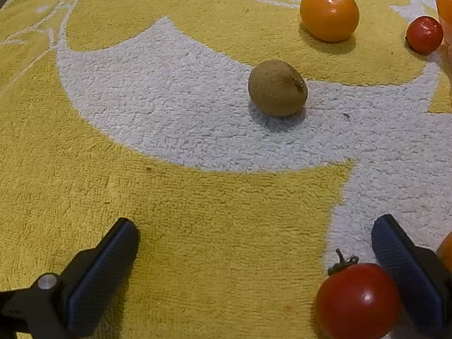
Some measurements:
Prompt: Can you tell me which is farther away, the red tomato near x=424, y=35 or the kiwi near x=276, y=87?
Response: The red tomato.

